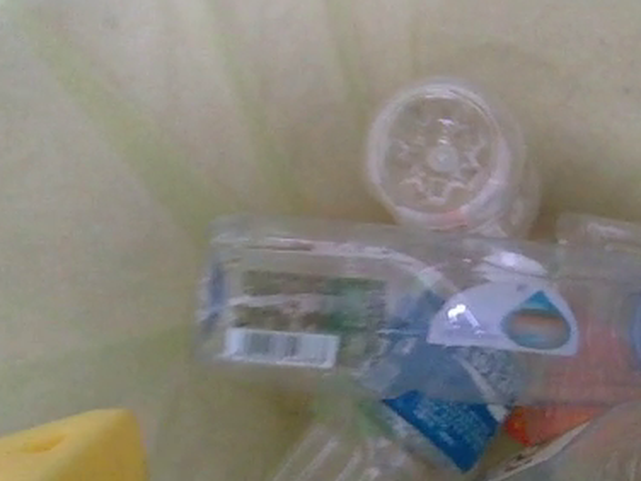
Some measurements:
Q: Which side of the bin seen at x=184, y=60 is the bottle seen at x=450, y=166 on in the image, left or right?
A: Right.
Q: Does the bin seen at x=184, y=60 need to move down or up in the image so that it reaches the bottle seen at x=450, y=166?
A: Down.
